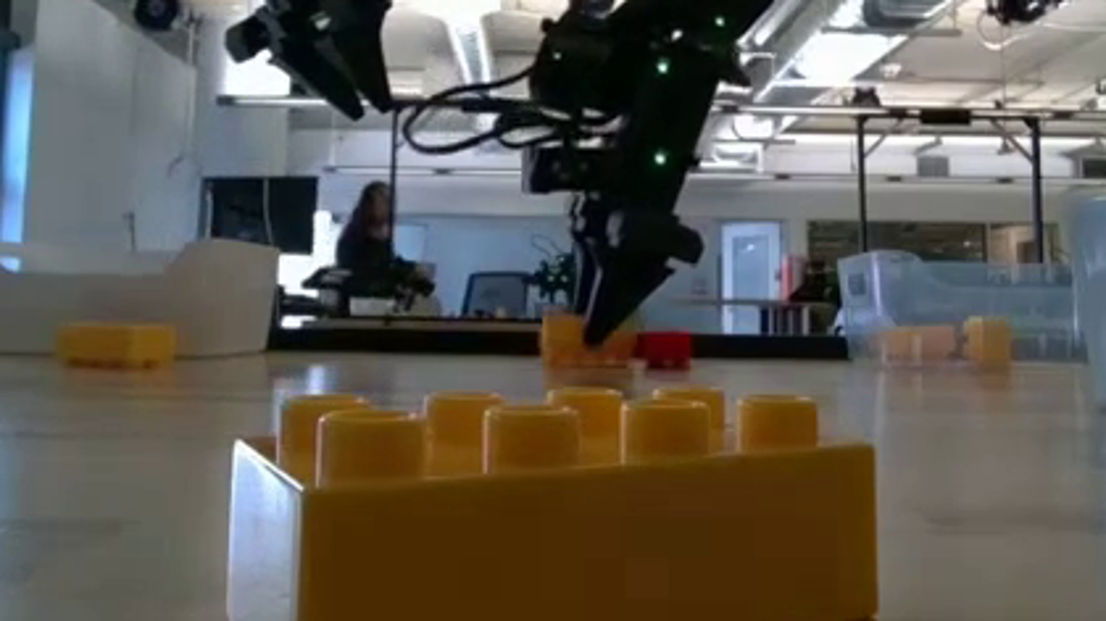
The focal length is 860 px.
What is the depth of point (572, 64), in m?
0.63
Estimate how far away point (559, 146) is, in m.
0.56
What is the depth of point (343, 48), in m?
0.60
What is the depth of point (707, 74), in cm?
59.1
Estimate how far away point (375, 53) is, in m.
0.63
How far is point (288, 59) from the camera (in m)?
0.64
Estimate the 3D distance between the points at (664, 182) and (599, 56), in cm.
10.5
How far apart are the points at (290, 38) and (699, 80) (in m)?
0.30
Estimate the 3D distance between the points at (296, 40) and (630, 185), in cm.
27.8
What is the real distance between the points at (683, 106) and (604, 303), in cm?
14.6
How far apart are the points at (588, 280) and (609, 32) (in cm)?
18.4
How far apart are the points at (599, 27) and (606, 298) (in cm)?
20.5
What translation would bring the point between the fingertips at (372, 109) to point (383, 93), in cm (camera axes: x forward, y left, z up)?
-2.2, -1.2, 0.9
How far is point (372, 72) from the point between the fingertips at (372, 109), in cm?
4.2
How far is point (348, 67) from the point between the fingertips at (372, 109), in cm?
5.7
